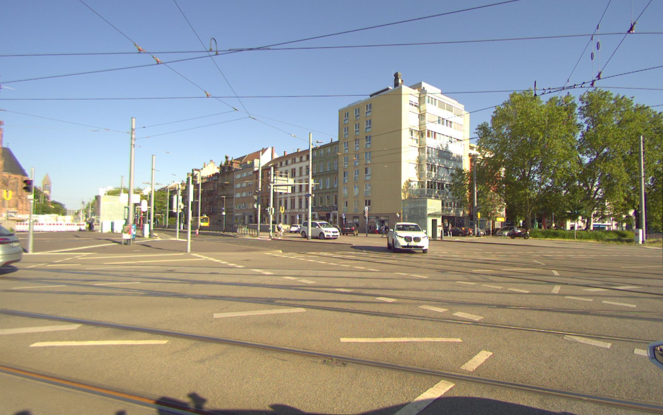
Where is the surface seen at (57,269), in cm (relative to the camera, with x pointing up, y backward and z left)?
(-164, -978, 797)

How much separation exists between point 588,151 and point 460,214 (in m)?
21.8

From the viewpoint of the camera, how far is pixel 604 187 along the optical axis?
4371cm

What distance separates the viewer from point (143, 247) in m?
18.1

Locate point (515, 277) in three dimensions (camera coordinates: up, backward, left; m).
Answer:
(-1.87, -9.90, -5.27)

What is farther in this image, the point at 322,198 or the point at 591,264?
the point at 322,198

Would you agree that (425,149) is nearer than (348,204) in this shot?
Yes

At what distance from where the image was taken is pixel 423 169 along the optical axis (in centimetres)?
5568

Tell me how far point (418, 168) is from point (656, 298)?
50.6 metres

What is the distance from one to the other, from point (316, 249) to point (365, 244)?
5.69 metres

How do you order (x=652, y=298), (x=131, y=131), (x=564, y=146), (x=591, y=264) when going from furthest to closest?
(x=564, y=146), (x=131, y=131), (x=591, y=264), (x=652, y=298)

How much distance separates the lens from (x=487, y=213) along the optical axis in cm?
4324

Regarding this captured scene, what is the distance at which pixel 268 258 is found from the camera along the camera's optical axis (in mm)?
13391

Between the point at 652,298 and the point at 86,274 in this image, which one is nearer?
the point at 652,298

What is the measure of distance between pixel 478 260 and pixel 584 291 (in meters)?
6.46

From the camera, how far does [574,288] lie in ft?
26.5

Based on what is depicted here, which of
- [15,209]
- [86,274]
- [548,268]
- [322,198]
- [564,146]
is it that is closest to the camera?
[86,274]

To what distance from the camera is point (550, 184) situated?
49.2 metres

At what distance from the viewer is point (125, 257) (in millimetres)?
13123

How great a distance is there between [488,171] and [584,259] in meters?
36.7

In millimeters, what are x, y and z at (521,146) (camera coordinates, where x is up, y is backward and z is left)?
(7671, -43039, -23686)

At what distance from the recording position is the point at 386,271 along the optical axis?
34.3 ft

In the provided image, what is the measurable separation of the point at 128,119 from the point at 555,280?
77.0 feet
